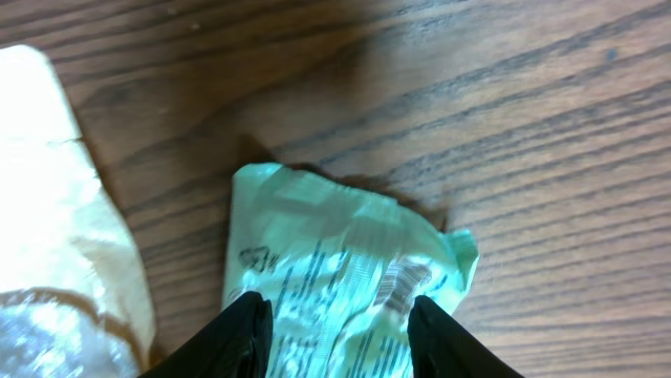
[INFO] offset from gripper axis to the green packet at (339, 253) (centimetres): right 0.2 and up 1.1
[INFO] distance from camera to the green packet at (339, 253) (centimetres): 10.1
